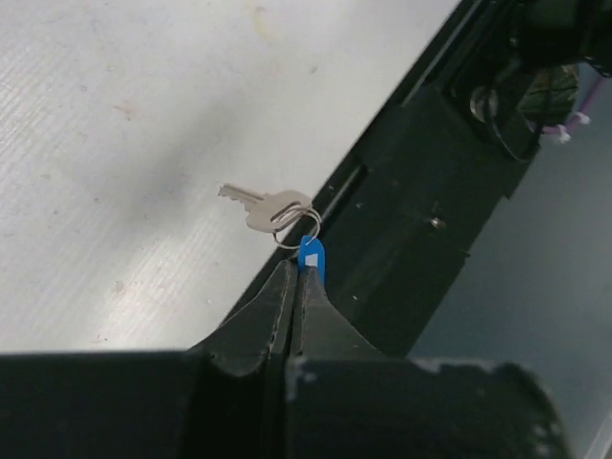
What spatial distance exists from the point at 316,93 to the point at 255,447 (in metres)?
0.258

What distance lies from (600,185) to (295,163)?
370mm

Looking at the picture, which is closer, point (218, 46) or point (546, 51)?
point (218, 46)

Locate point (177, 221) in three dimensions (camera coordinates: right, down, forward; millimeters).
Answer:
(-77, -5, 260)

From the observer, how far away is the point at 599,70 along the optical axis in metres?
0.309

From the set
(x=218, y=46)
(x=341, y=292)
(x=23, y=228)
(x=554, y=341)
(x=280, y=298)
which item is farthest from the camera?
(x=554, y=341)

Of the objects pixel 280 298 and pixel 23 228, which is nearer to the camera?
pixel 280 298

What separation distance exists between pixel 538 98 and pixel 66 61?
37.7cm

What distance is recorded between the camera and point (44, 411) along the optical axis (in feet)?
0.103

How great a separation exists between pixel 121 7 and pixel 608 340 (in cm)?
60.9

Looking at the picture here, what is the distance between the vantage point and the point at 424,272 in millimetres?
356

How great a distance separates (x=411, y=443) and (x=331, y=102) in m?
0.284

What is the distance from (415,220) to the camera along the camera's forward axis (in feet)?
1.127

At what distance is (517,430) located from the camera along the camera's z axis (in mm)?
30

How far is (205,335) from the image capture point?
28.0 centimetres

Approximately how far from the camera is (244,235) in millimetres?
282

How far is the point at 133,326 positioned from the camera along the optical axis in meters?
0.258

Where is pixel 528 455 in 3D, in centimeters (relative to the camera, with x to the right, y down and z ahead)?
(1.5, 1.5, 2.9)

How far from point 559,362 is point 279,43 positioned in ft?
1.487

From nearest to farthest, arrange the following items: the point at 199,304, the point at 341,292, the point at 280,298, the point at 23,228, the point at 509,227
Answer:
the point at 280,298, the point at 23,228, the point at 199,304, the point at 341,292, the point at 509,227

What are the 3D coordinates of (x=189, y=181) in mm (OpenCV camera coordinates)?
(-69, -29, 260)

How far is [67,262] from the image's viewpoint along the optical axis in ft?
0.777

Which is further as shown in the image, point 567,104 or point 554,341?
point 554,341
